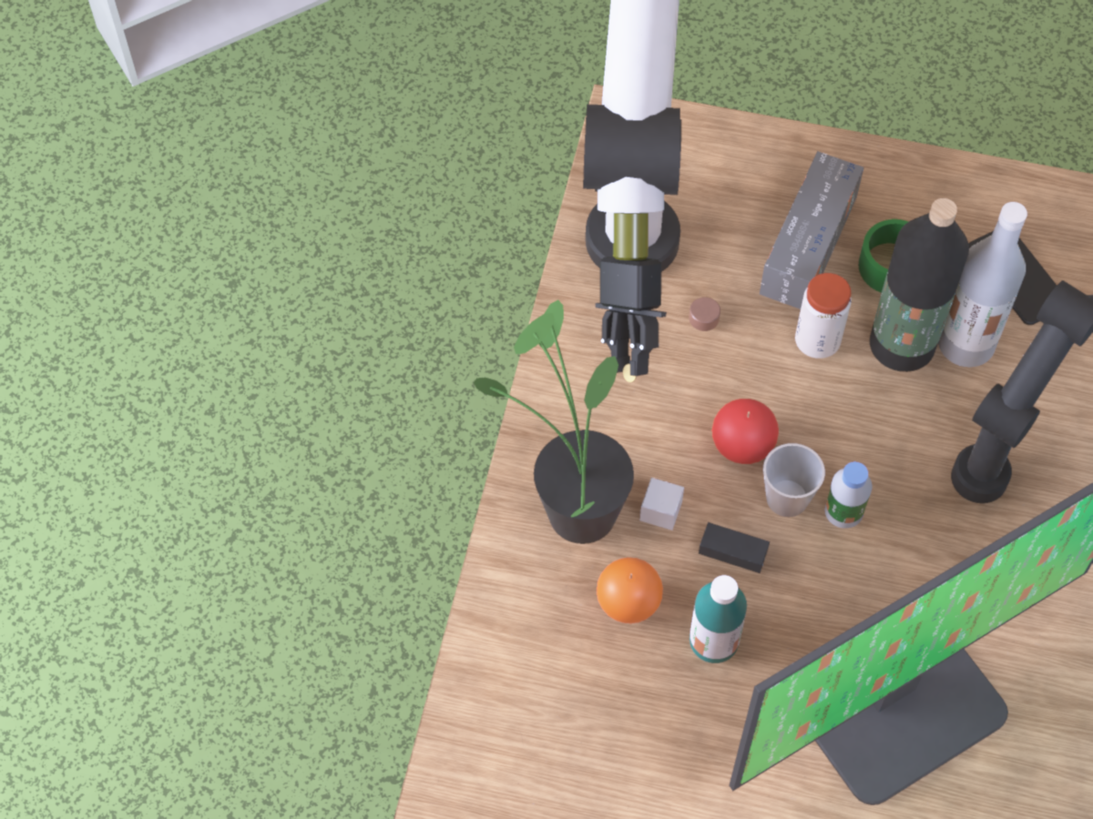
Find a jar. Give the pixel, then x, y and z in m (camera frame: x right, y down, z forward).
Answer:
[823, 315], at (0.352, -0.120, 2.460)

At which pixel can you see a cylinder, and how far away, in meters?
(704, 314), 2.559 meters

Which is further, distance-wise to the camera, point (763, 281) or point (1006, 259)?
point (763, 281)

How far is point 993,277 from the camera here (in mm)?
2372

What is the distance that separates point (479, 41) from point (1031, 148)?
1049mm

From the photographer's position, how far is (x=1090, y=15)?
146.08 inches

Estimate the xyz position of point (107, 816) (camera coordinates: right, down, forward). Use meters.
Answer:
(-0.671, 0.622, 2.957)

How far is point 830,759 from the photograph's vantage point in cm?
228.0

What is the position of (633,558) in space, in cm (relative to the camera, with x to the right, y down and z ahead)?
(10.5, 18.1, 235.0)

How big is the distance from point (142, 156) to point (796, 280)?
150.6cm

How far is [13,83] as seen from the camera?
3638 mm

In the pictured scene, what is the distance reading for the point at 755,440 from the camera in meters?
2.419

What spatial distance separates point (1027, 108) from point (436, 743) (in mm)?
1915

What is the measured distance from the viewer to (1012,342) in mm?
2564

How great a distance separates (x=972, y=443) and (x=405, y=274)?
4.143 ft

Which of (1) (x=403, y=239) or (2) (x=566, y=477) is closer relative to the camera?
(2) (x=566, y=477)

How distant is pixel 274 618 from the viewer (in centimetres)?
311.4

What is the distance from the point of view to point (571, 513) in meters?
2.323

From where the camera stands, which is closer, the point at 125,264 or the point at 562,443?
the point at 562,443
